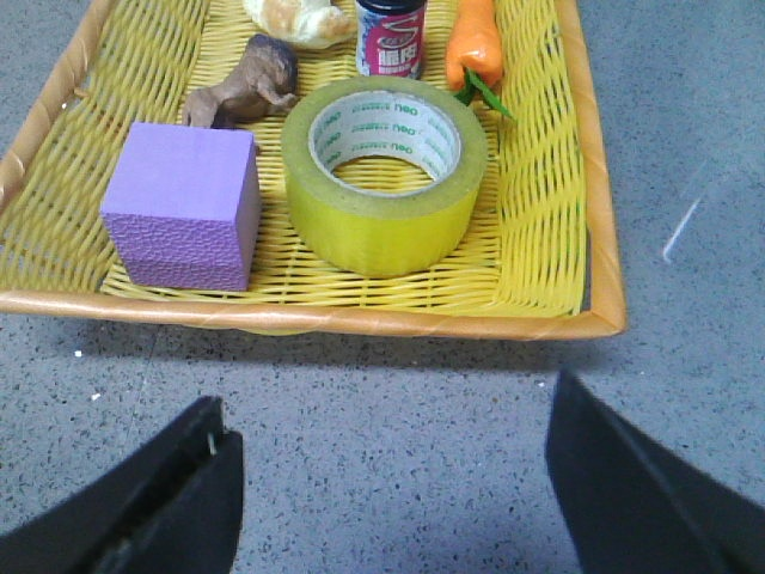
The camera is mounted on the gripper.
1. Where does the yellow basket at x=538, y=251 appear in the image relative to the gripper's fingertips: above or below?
above
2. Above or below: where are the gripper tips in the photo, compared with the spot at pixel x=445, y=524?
above
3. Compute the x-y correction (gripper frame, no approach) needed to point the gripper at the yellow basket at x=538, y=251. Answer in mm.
right 79 millimeters, down 26 millimeters
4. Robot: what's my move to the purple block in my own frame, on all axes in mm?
left 94 millimeters, up 6 millimeters, forward 166 millimeters
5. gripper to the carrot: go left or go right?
right
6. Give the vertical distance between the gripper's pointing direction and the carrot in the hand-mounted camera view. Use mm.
up 73 millimeters
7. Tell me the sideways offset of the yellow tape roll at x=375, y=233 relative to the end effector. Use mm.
left 6 millimeters
